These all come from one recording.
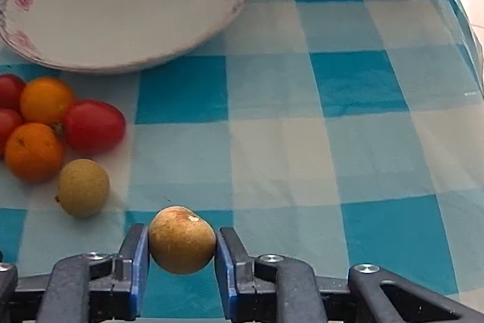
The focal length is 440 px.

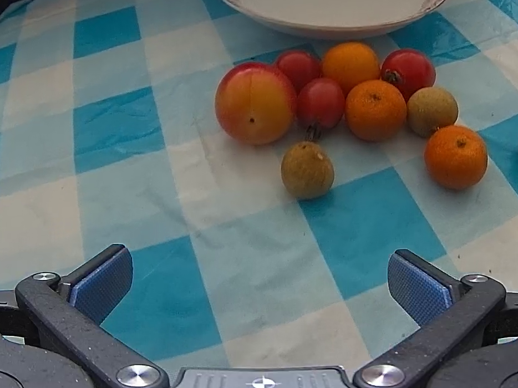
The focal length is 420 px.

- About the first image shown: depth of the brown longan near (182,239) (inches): 5
